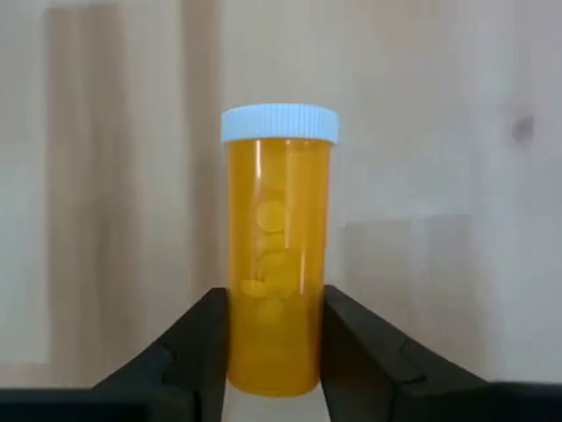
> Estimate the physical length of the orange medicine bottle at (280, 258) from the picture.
5.6cm or so.
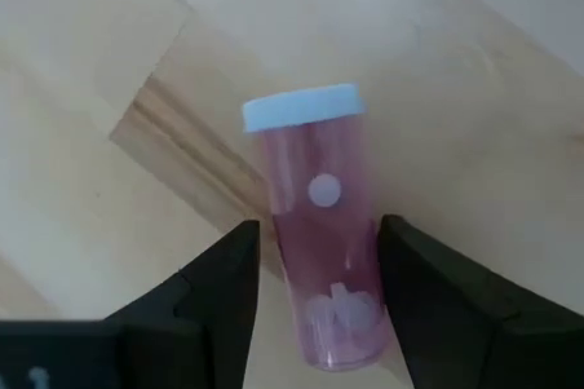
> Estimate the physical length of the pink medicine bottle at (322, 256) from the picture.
6.6cm or so.
